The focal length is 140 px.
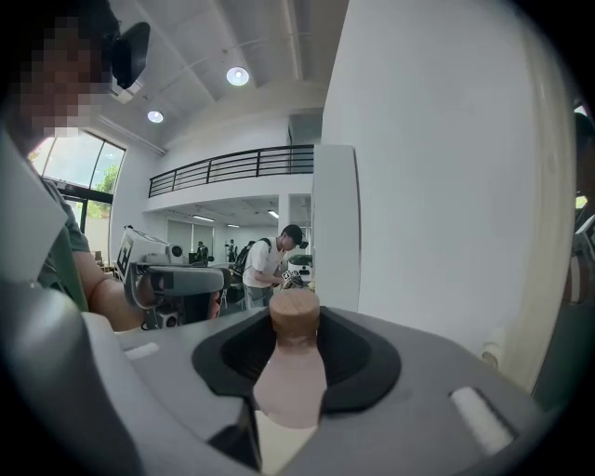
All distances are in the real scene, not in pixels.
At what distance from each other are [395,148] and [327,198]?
17.17 inches

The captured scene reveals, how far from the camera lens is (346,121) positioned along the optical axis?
77.8cm

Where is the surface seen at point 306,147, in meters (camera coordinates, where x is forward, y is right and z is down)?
(2.800, 0.141, -2.014)

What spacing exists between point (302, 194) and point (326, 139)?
1136 mm

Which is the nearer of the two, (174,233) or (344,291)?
(344,291)

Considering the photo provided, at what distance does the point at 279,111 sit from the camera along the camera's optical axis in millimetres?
2873

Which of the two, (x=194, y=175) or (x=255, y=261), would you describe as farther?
(x=194, y=175)

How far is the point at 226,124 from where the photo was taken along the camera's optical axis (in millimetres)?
3027

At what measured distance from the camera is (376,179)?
49.4 centimetres

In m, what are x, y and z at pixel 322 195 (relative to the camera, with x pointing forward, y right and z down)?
(0.740, 0.121, -0.230)

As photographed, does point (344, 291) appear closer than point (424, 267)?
No

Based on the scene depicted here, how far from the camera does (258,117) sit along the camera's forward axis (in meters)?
2.999

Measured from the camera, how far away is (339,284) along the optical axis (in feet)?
2.405

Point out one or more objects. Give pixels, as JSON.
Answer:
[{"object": "small container", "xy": [295, 321]}]

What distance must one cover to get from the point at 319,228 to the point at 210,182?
339.2 cm

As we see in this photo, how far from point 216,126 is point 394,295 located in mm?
5075

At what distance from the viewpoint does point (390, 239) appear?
0.414m

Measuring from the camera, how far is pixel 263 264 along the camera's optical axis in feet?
3.829
